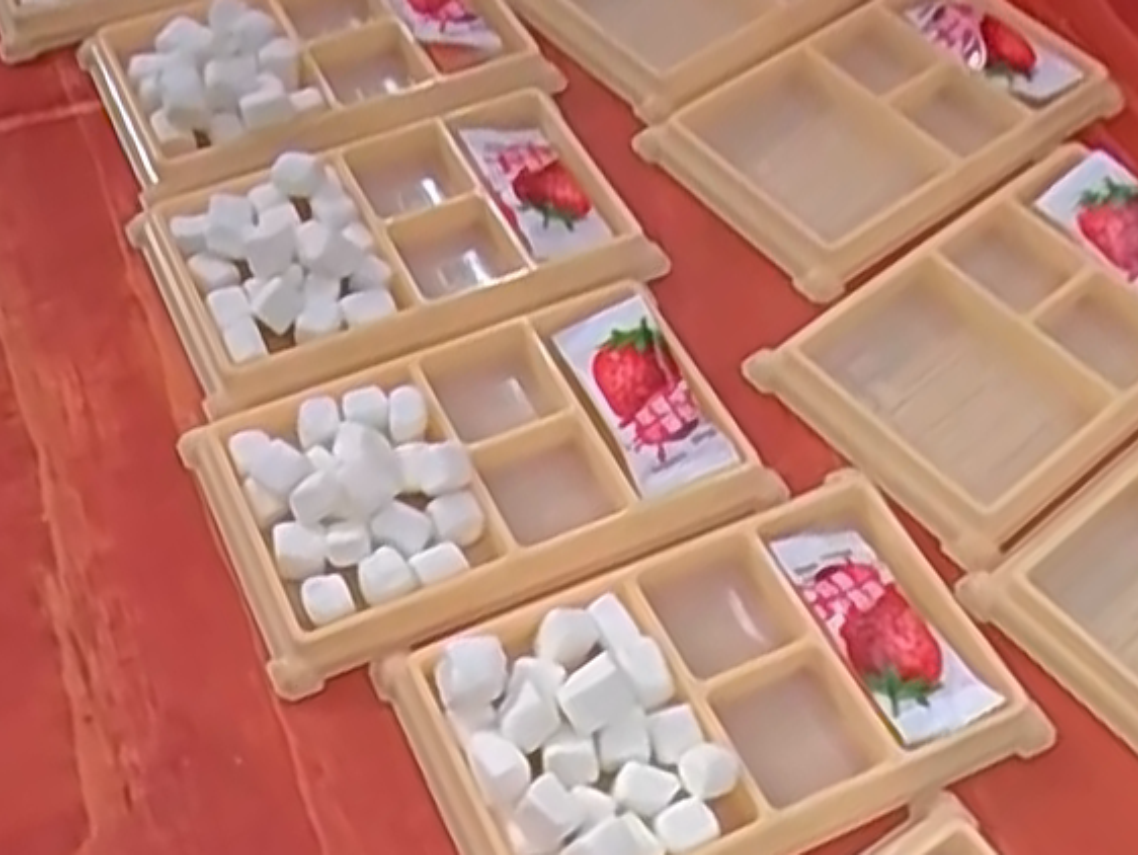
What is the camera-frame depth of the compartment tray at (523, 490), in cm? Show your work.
Opposite edges: (235, 571), (707, 379)
Physical size across the view ≈ 13.0 cm
Size in pixels = sqrt((707 - 235)^2 + (571 - 379)^2) = 510 px
Focal length ≈ 1350 px
Depth = focal length * physical size / size in pixels = 1350 * 13.0 / 510 = 34.4 cm
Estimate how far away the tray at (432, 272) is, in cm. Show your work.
Opposite edges: (170, 316), (603, 176)
Physical size across the view ≈ 13.0 cm
Size in pixels = sqrt((603 - 170)^2 + (316 - 176)^2) = 455 px
Depth = focal length * physical size / size in pixels = 1350 * 13.0 / 455 = 38.6 cm
